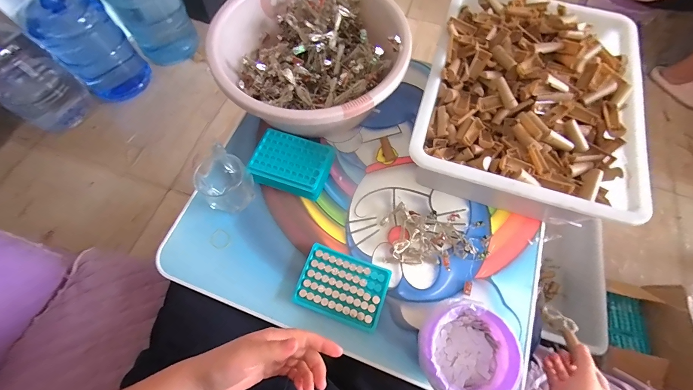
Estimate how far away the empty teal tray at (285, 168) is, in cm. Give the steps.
Edge pixels: (253, 152), (328, 175)
True size: about 13.9 cm
Size in pixels = sqrt((328 - 253)^2 + (175 - 152)^2) = 78 px
Focal length: about 290 px
Depth = focal length * true size / size in pixels = 290 * 13.9 / 78 = 51.7 cm
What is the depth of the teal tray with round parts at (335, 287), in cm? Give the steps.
Edge pixels: (301, 272), (383, 303)
True size: about 13.5 cm
Size in pixels = sqrt((383 - 301)^2 + (303 - 272)^2) = 88 px
Depth = focal length * true size / size in pixels = 290 * 13.5 / 88 = 44.5 cm
